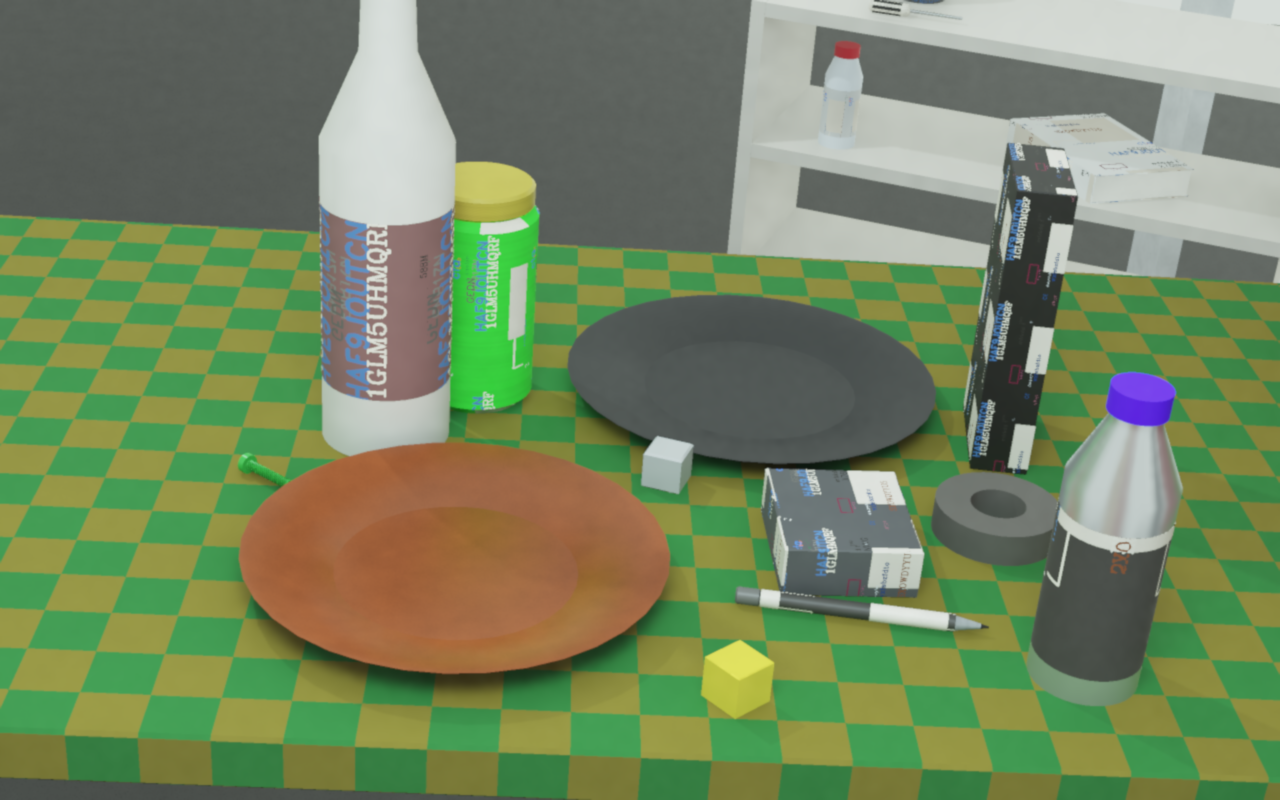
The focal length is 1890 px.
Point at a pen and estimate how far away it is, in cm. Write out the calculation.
Position in the image: (854, 610)
Endpoints: (735, 594), (988, 627)
Apparent size = sqrt((988 - 735)**2 + (627 - 594)**2) = 255 px
Real size ~ 13.3 cm
Depth = focal length * real size / apparent size = 1890 * 13.3 / 255 = 98.6 cm
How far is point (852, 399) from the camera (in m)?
1.214
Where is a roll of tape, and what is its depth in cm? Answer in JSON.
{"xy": [994, 518], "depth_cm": 106.3}
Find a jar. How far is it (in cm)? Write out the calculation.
Position in the image: (492, 287)
Endpoints: (492, 411), (497, 163)
Apparent size = sqrt((497 - 492)**2 + (411 - 163)**2) = 248 px
Real size ~ 15.2 cm
Depth = focal length * real size / apparent size = 1890 * 15.2 / 248 = 115.8 cm
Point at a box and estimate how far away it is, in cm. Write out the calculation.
Position in the image: (1018, 306)
Endpoints: (992, 470), (1046, 146)
Apparent size = sqrt((1046 - 992)**2 + (470 - 146)**2) = 328 px
Real size ~ 19.6 cm
Depth = focal length * real size / apparent size = 1890 * 19.6 / 328 = 112.9 cm
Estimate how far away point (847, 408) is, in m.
1.203
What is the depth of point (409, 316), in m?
1.072
